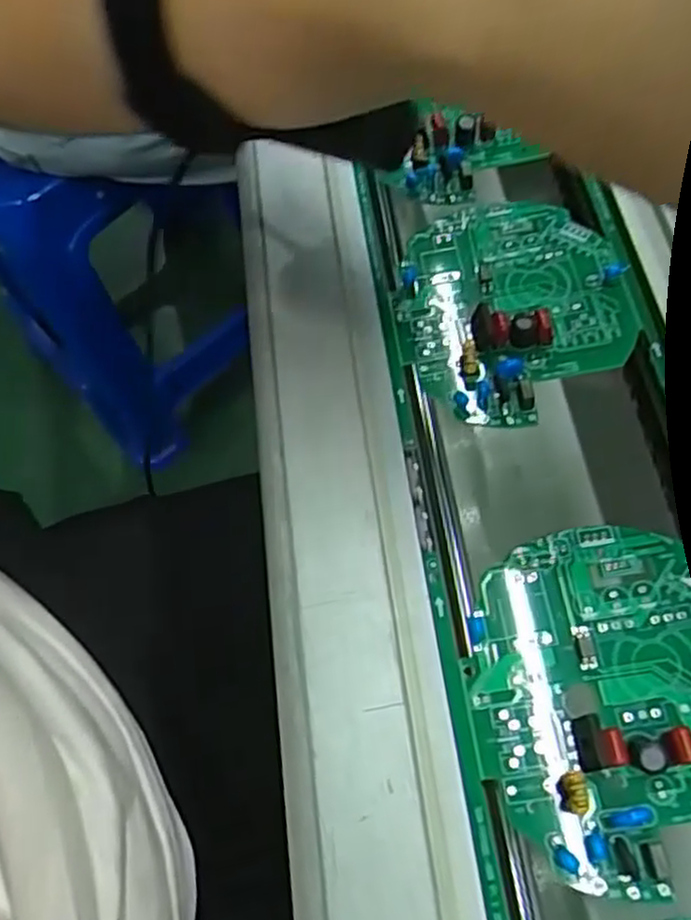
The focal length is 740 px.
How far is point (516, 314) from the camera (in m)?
0.267
